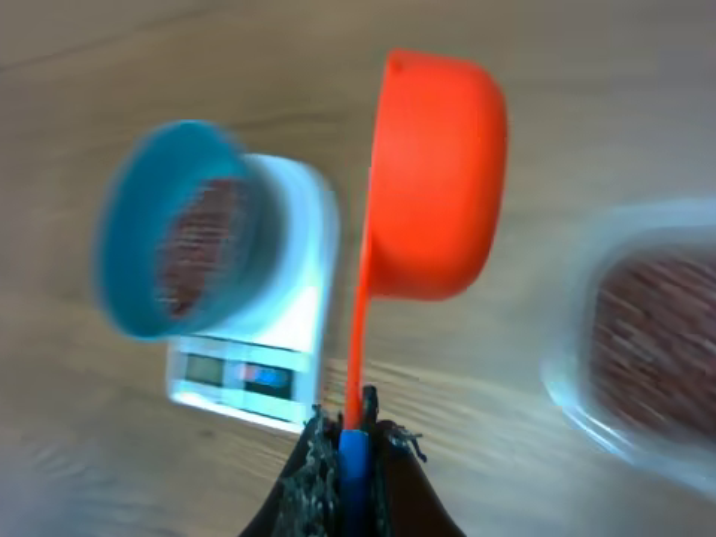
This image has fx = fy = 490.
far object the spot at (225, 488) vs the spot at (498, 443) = the spot at (225, 488)
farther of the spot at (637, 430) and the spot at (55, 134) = the spot at (55, 134)
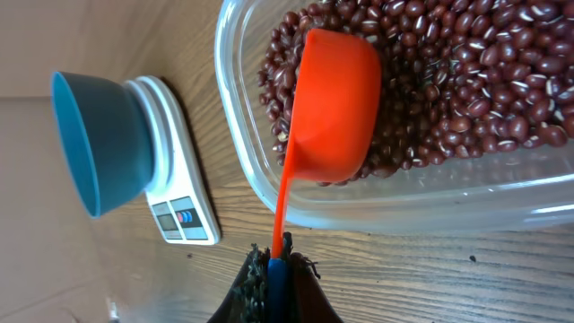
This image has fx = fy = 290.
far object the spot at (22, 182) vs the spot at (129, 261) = the spot at (22, 182)
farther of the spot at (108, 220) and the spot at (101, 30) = the spot at (108, 220)
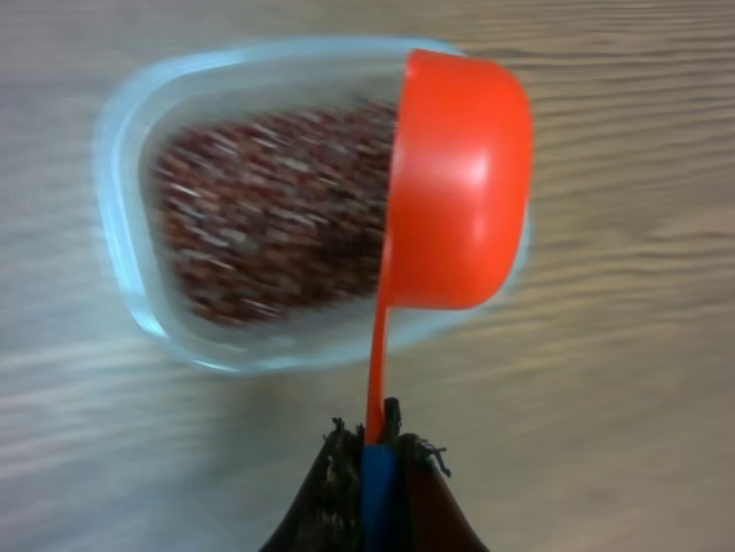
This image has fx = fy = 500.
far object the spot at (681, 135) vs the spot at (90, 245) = the spot at (681, 135)
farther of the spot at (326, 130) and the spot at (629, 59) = the spot at (629, 59)
